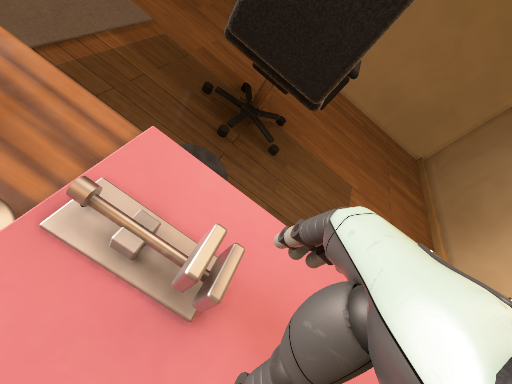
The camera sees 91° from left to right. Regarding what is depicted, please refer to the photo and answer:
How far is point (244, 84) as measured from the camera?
2.063 m

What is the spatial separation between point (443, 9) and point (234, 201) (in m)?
3.384

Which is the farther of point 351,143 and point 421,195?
point 421,195

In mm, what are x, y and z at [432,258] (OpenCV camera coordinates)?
(62, 23, 89)

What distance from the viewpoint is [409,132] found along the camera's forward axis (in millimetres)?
3365

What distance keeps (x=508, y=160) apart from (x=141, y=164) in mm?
3324

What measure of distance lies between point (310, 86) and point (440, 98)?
268.6cm

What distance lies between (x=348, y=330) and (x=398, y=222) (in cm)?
260.1

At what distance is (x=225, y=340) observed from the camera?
31.4 centimetres

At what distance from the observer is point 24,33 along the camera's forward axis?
4.166 feet

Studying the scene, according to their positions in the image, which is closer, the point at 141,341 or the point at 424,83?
the point at 141,341

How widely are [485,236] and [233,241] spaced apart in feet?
8.792

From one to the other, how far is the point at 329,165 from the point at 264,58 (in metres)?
1.225

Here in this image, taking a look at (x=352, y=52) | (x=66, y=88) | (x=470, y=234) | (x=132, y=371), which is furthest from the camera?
(x=470, y=234)

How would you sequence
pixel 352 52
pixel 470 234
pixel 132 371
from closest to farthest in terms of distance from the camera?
pixel 132 371 < pixel 352 52 < pixel 470 234

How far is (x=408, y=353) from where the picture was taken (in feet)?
0.208

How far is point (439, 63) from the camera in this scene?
2811mm

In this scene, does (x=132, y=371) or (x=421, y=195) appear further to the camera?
(x=421, y=195)

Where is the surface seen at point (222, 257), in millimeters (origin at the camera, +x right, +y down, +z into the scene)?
(-41, 79, 307)

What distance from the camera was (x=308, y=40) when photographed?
1.116 m

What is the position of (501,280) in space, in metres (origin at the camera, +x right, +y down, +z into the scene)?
(1.803, 0.650, 1.864)

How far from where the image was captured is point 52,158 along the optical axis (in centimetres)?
32.7

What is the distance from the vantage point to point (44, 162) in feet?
1.048
